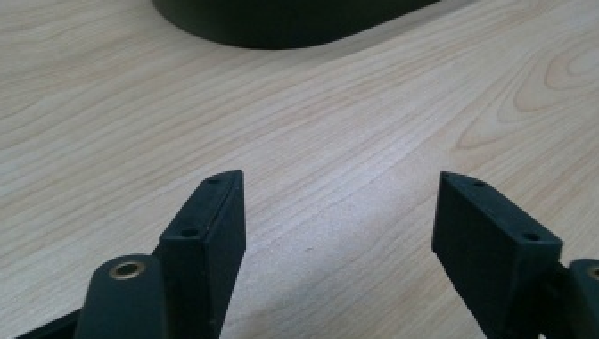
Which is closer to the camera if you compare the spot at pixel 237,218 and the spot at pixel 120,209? I'd say the spot at pixel 237,218.
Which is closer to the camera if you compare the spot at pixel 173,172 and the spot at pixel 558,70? I'd say the spot at pixel 173,172.
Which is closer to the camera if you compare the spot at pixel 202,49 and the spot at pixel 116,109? I'd say the spot at pixel 116,109.
